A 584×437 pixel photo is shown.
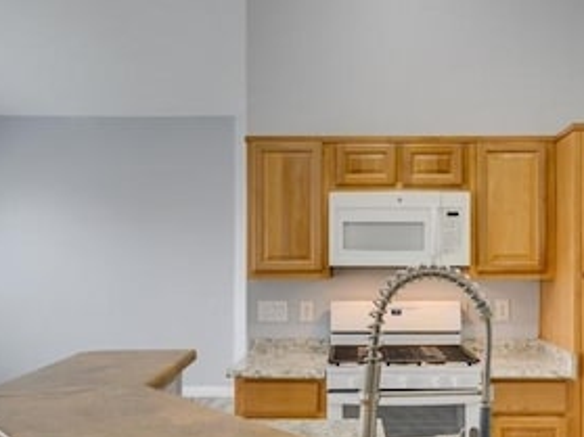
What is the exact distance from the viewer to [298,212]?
3475 mm

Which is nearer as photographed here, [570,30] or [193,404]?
[193,404]

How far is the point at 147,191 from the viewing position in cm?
655

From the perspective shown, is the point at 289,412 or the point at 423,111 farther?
the point at 423,111

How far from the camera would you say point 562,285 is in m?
3.11

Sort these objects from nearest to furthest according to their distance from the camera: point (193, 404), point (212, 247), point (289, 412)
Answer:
1. point (193, 404)
2. point (289, 412)
3. point (212, 247)

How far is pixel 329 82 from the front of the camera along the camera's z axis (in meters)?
3.75

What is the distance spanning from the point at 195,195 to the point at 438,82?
3.39 metres

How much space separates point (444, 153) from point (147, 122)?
13.0ft

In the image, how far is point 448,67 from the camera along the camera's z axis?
3697 mm

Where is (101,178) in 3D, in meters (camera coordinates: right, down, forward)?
(-1.90, -0.39, 6.61)

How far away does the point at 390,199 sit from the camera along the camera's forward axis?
3370 millimetres

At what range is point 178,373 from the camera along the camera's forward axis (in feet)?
5.71

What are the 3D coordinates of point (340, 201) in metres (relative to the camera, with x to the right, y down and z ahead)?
(0.27, -0.09, 3.40)

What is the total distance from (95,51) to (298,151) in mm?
2720

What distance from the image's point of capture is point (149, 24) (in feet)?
16.3

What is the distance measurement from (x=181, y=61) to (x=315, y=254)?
9.12 feet

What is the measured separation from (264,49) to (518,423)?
2516 mm

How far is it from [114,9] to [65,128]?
7.29 ft

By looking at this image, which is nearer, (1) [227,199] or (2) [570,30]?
(2) [570,30]

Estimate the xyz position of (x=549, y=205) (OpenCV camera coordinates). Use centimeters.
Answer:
(141, -7, 329)

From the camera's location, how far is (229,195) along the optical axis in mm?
6438

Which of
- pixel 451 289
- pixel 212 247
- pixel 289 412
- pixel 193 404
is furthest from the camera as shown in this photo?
pixel 212 247
